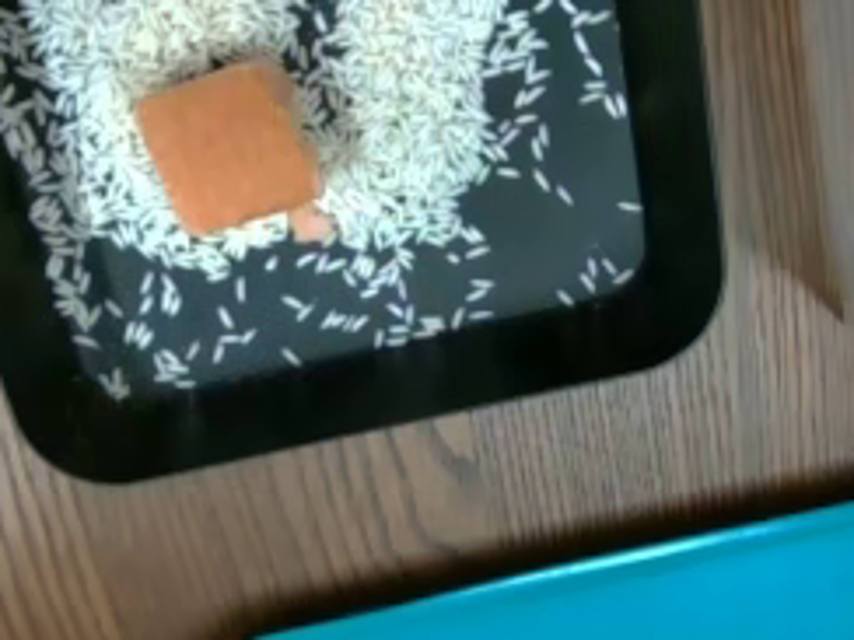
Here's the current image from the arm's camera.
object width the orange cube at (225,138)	3.6 centimeters
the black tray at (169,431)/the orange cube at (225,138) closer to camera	the orange cube
